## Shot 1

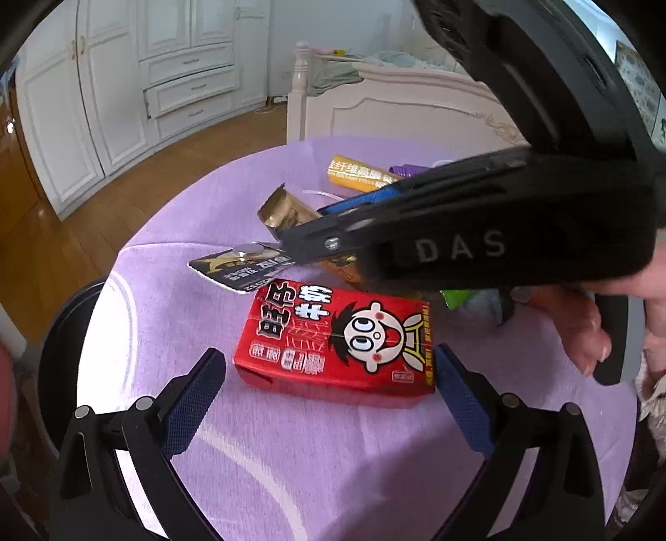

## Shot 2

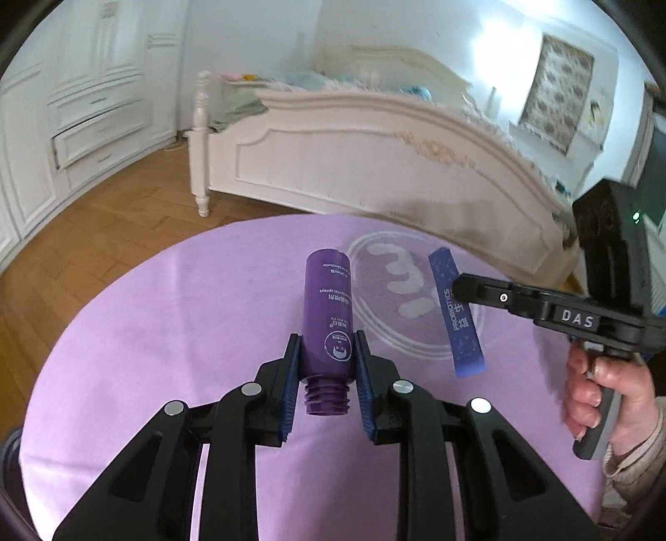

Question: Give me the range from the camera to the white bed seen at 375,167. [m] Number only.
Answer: 0.908

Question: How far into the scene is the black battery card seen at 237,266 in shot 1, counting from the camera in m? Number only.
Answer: 0.125

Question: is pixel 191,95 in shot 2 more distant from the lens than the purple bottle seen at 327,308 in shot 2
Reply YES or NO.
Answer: YES

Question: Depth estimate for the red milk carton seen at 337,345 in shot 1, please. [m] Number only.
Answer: 0.108

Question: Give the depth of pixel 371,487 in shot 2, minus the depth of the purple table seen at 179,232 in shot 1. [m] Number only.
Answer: -0.062

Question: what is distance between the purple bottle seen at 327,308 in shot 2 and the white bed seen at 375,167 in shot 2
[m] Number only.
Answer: 0.920

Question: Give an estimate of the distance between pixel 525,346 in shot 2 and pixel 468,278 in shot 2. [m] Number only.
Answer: 0.138

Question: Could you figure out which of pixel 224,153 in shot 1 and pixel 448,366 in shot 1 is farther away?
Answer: pixel 224,153 in shot 1

